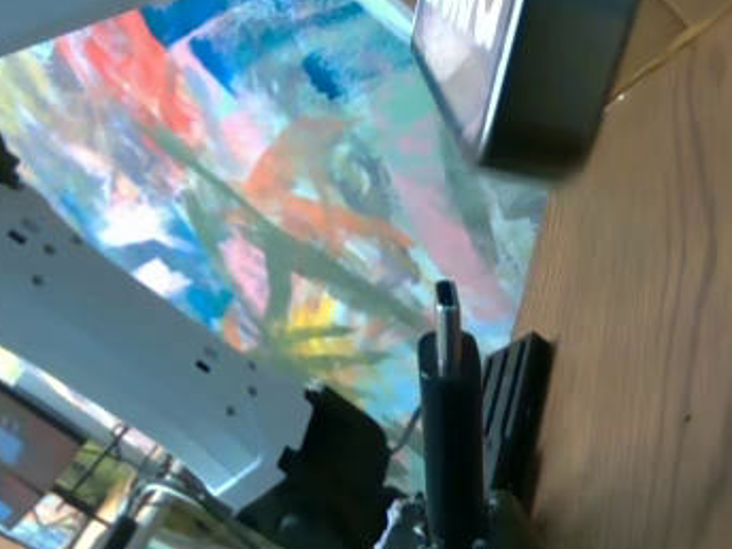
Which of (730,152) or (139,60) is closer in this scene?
(730,152)

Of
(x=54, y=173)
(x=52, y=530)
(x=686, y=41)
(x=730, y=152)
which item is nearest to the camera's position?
(x=730, y=152)

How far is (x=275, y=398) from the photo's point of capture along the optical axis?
14.60 inches

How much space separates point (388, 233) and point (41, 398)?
104.9 cm

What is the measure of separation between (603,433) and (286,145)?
2.259 ft

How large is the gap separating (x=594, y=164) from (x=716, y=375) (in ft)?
1.20

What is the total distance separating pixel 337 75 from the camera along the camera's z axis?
0.89 m

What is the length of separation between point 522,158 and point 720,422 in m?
0.36

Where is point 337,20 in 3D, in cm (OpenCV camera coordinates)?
(-3.1, -30.1, 83.7)

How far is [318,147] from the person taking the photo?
0.98 metres

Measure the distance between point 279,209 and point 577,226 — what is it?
1.845 ft

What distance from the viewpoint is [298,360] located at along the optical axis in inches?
53.71

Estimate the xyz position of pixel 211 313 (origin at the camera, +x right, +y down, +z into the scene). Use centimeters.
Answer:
(-28.6, 7.6, 134.0)

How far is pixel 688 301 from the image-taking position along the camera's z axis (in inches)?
17.17

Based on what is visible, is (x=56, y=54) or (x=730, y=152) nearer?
(x=730, y=152)

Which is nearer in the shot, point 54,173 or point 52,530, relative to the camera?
point 54,173

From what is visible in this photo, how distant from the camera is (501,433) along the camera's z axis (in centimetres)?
48.5

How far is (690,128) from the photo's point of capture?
1.886 feet

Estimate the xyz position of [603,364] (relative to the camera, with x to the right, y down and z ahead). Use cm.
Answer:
(16.9, 6.4, 47.4)

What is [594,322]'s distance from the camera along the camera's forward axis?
51.5cm

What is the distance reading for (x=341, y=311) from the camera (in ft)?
4.00

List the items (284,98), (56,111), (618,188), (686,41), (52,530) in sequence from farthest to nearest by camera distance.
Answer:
(52,530), (56,111), (284,98), (686,41), (618,188)

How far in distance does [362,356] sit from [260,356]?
0.23 metres
